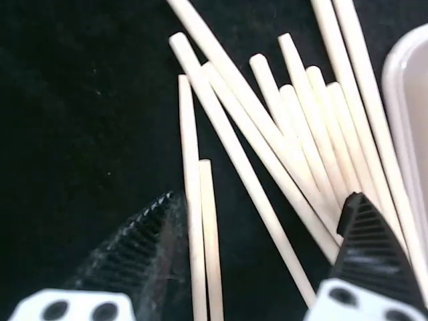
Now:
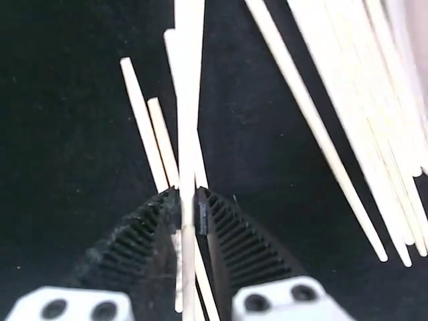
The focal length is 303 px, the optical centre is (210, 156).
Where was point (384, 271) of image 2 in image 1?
out of view
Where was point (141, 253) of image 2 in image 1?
on the gripper
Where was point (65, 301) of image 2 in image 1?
on the gripper
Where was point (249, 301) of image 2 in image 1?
on the gripper
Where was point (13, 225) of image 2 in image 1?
out of view
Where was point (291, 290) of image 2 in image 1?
on the gripper
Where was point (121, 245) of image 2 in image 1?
on the gripper
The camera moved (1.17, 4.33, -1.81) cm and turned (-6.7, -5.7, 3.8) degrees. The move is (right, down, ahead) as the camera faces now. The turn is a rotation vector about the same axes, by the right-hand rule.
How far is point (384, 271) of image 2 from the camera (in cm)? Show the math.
Match in image 1: out of view, so can't triangulate
Depth by eye: about 19.2 cm
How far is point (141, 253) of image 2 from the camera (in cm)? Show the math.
Match in image 1: it moves with the camera, so can't triangulate
Depth by eye: about 9.4 cm
